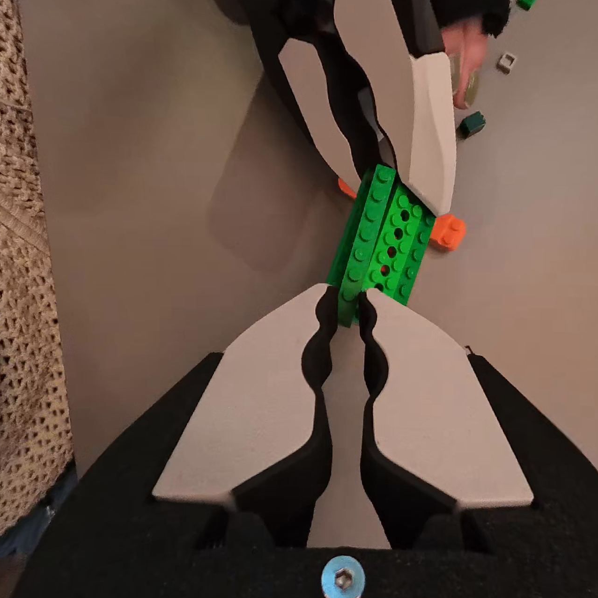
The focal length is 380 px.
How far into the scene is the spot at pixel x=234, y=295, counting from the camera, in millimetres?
Around 219 millimetres
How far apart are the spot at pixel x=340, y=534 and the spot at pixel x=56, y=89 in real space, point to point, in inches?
Around 11.7 inches
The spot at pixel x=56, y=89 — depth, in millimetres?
Around 239 millimetres
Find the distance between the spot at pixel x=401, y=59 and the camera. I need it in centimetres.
Around 12.4 centimetres
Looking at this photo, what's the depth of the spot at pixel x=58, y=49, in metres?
Around 0.241 metres
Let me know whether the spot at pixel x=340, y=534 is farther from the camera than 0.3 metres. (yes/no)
No
